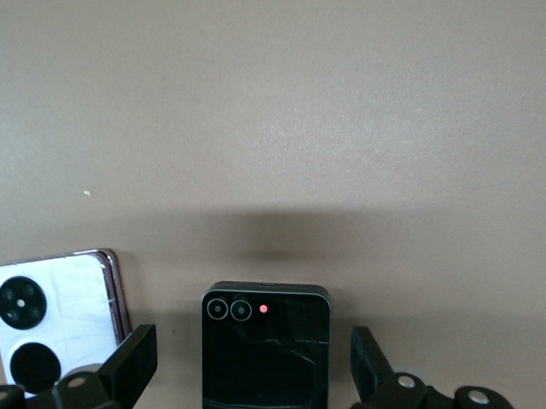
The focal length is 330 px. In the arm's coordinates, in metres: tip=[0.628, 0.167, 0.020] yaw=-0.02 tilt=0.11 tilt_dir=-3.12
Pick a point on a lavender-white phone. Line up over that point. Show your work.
Lavender-white phone: pixel (55, 319)
Where the gripper would land: (259, 320)
Error right in the picture ≈ -0.120 m
Error up in the picture ≈ -0.003 m
Picture right, in the arm's axes = (cos(yaw), sin(yaw)) = (cos(-0.02), sin(-0.02)) = (1.000, -0.020)
Picture up, in the arm's axes = (-sin(yaw), cos(yaw)) = (0.020, 1.000)
Move = error right × picture right + error up × picture up = -0.120 × (1.000, -0.020) + (-0.003) × (0.020, 1.000) = (-0.120, -0.001) m
Goal = tip + move = (0.628, 0.167) + (-0.120, -0.001) = (0.508, 0.166) m
Distance to move = √((-0.120)² + (-0.001)²) = 0.120 m
Already lined up (within 0.02 m)? 0.120 ≥ 0.02, so no
